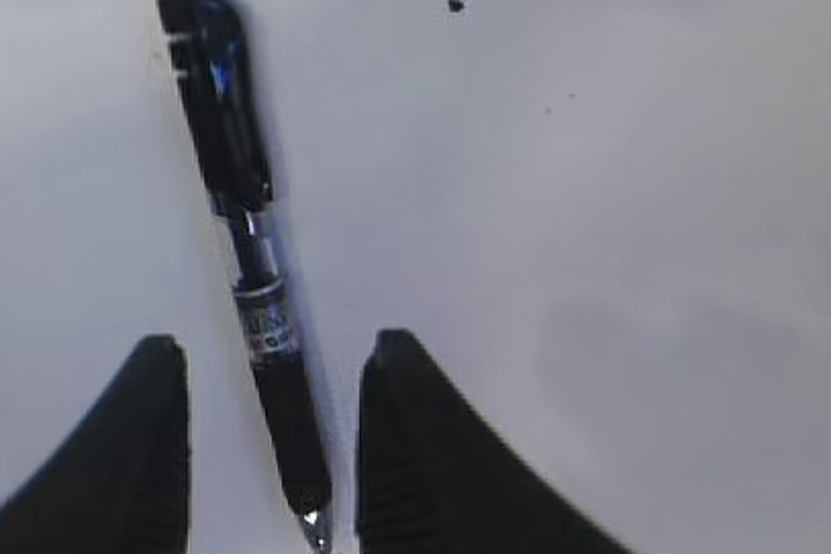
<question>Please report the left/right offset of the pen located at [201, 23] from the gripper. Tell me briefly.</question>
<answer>From here, 1.1 cm left.</answer>
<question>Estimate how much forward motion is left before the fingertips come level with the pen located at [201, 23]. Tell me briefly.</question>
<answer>9.7 cm or so.</answer>
